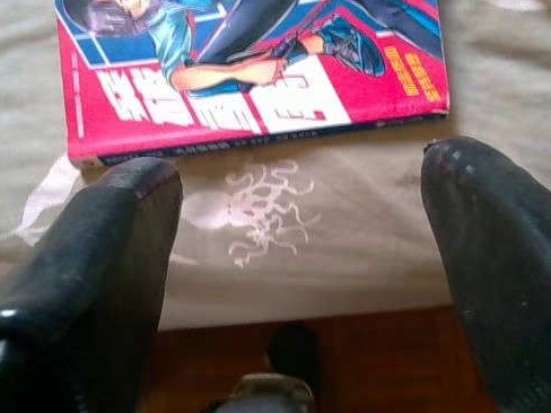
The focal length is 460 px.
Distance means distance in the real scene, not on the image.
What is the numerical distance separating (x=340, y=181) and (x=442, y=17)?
0.11m

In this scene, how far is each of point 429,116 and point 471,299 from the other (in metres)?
0.18

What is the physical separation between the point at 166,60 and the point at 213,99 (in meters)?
0.04

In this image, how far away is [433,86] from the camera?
0.24 m

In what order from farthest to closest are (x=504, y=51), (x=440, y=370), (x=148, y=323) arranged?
(x=440, y=370) → (x=504, y=51) → (x=148, y=323)

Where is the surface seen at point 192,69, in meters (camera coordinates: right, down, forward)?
(-0.047, -0.078, 0.260)

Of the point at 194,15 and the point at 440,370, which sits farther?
the point at 440,370

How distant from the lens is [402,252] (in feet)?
0.82

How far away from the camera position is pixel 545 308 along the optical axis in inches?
2.26

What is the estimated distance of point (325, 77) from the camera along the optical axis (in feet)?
0.82

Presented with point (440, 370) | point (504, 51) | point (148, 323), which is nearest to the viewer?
point (148, 323)

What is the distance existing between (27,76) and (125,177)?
0.805ft

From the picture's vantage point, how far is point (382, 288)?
10.25 inches

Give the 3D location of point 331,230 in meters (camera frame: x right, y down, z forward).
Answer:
(0.031, 0.014, 0.254)

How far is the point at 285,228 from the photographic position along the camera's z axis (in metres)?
0.26

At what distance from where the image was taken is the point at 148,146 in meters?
0.26

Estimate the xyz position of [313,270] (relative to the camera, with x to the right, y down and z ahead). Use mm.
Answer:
(22, 37, 261)

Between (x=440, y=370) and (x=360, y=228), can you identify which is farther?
(x=440, y=370)

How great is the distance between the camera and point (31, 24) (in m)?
0.28

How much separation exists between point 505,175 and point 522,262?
0.053 ft

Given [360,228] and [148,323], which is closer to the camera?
[148,323]

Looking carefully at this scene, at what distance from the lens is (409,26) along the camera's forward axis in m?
0.25

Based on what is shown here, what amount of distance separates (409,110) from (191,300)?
16.9 centimetres
